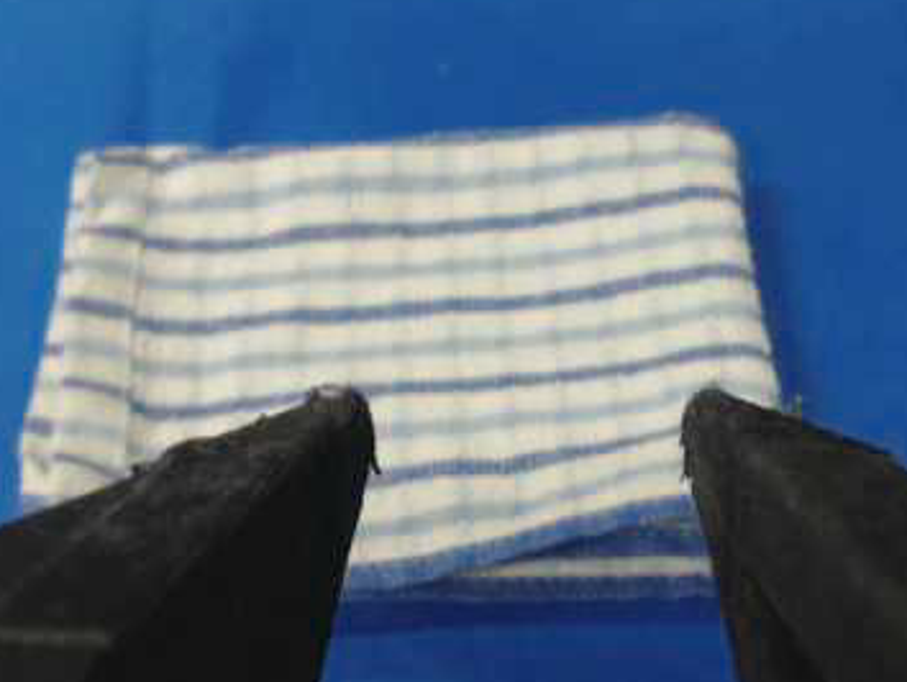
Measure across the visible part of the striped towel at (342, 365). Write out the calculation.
Actual size ~ 18.1 cm
Edges: (35, 376), (770, 351)
Size in the image = sqrt((770 - 35)**2 + (376 - 351)**2) = 735 px
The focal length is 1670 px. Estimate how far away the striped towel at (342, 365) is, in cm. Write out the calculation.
Depth = focal length * actual size / size in the image = 1670 * 18.1 / 735 = 41.1 cm
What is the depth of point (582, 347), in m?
0.425
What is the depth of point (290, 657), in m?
0.130
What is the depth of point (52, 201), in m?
0.468
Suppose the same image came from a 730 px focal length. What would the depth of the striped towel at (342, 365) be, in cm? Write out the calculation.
Depth = focal length * actual size / size in the image = 730 * 18.1 / 735 = 18.0 cm
